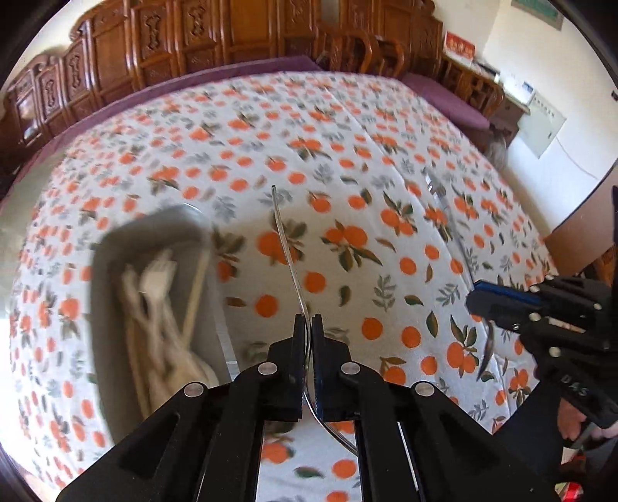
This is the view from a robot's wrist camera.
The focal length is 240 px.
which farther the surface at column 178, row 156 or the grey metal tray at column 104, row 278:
the surface at column 178, row 156
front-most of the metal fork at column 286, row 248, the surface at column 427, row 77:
the metal fork at column 286, row 248
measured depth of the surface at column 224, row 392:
2.8 inches
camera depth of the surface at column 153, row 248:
8.2 inches
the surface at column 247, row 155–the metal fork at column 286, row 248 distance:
6.3 inches
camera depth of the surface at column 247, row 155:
11.5 inches
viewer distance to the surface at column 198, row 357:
6.9 inches
